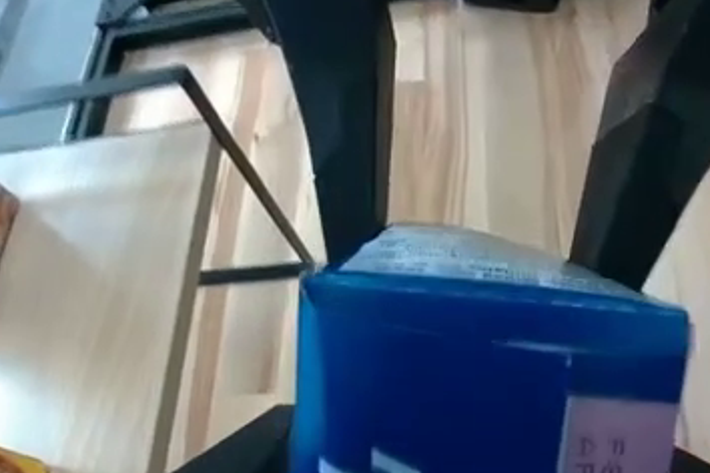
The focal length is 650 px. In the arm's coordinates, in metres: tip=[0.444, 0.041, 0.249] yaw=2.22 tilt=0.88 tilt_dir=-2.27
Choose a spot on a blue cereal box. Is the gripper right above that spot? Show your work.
Blue cereal box: pixel (492, 365)
Where the gripper would land: (443, 437)
Error right in the picture: about 0.013 m
Error up in the picture: about -0.007 m, ignoring height (the point only appears above the landing spot because of the viewpoint)
Picture right, in the arm's axes = (cos(yaw), sin(yaw)) = (cos(2.22), sin(2.22)) = (-0.605, 0.797)
Picture up, in the arm's axes = (-sin(yaw), cos(yaw)) = (-0.797, -0.605)
Move = error right * picture right + error up * picture up = 0.013 * (-0.605, 0.797) + (-0.007) * (-0.797, -0.605) = (-0.002, 0.015) m
Target = tip + move = (0.444, 0.041) + (-0.002, 0.015) = (0.442, 0.056) m
Length of the move = sqrt((-0.002)^2 + 0.015^2) = 0.015 m
Lined up (within 0.02 m)? 0.015 < 0.02, so yes
